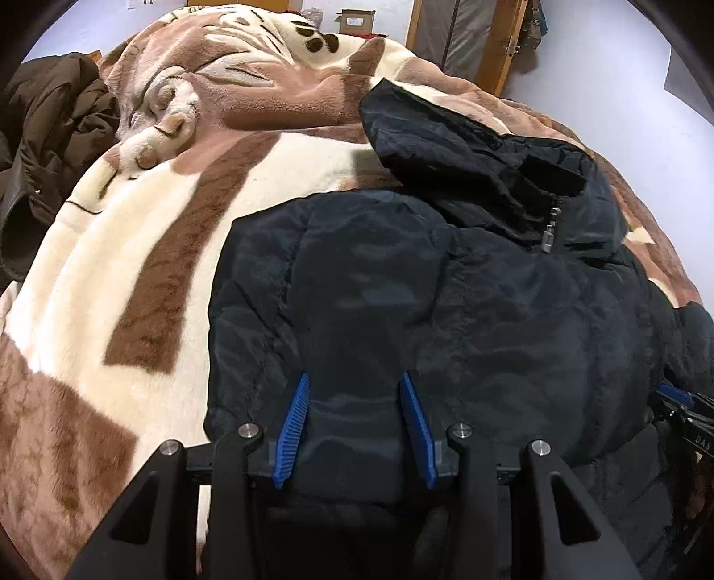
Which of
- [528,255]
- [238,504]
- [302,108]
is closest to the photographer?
[238,504]

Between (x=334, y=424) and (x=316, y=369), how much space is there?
2.5cm

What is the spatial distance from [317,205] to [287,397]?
0.109m

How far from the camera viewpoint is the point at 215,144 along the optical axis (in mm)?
298

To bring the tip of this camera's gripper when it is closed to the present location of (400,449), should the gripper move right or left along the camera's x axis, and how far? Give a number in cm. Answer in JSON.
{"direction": "right", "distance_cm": 1.9}

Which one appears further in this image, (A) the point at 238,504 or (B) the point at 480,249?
(B) the point at 480,249

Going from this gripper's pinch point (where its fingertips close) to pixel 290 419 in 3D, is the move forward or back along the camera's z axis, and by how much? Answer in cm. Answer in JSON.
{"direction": "back", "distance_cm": 4.7}

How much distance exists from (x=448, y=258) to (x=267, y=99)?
37.4 centimetres

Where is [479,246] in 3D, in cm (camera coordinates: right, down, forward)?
(7.6, -3.6, 15.0)

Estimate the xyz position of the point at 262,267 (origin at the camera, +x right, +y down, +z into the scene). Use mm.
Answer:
(-45, -19, 131)

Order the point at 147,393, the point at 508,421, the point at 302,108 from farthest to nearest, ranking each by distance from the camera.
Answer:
1. the point at 302,108
2. the point at 147,393
3. the point at 508,421

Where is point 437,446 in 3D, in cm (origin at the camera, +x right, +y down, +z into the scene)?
(2.4, 4.0, 6.8)

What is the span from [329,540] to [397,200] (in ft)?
0.640

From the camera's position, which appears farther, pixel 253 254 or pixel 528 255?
pixel 528 255

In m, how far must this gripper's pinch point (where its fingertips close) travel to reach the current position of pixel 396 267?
0.058

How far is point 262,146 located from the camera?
0.294m

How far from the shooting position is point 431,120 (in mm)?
196

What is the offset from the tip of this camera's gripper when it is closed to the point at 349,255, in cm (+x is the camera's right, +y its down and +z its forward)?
(-0.1, -6.0, 0.2)

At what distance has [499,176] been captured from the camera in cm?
17.9

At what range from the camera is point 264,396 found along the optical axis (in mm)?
102

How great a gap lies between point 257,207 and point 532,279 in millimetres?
223

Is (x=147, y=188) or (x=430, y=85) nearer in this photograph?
(x=147, y=188)

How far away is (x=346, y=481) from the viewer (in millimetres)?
92

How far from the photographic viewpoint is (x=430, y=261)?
13.2 centimetres

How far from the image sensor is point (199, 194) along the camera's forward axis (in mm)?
230

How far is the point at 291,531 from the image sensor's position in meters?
0.081

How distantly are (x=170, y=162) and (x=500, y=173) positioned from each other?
37.4 cm
